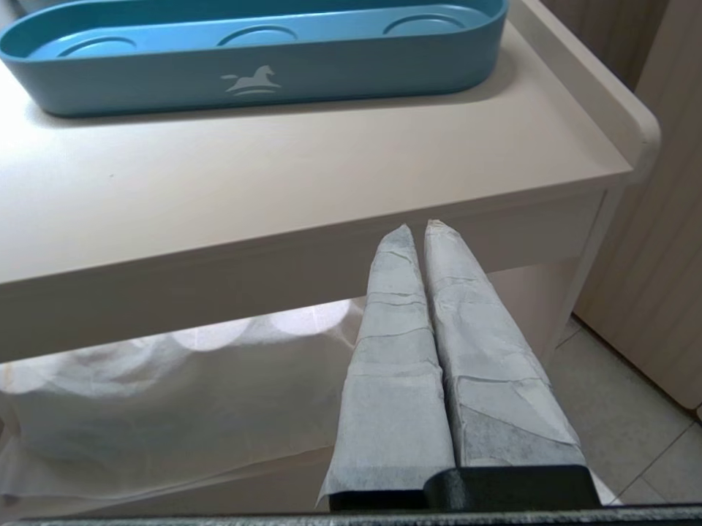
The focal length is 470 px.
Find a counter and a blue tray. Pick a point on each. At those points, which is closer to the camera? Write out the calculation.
Counter: pixel (207, 197), depth ≈ 32.5 cm
Blue tray: pixel (133, 81), depth ≈ 37.5 cm
Comparison: 32.5 < 37.5
Closer to the camera: counter
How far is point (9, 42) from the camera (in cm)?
40.2
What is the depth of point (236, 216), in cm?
31.1
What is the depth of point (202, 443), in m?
0.664
